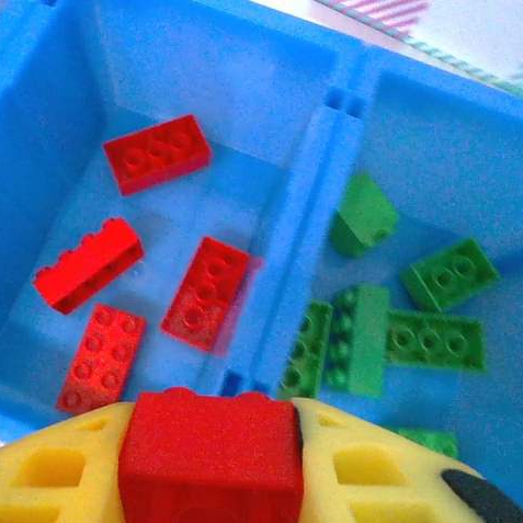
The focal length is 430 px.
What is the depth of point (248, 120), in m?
0.27
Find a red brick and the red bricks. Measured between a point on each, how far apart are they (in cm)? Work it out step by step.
Red brick: at (209, 444), depth ≈ 6.9 cm
Red bricks: at (204, 290), depth ≈ 25.8 cm
Offset across the image ≈ 1.4 cm
Depth offset = 25.8 - 6.9 = 18.9 cm
Distance = sqrt(offset across the image^2 + depth offset^2) = sqrt(1.4^2 + 18.9^2) = 19.0 cm
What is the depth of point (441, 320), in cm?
26.1
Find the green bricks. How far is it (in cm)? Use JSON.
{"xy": [402, 330], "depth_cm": 25.7}
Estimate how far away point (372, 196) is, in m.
0.27
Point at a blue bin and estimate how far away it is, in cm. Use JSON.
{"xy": [316, 166], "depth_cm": 18.5}
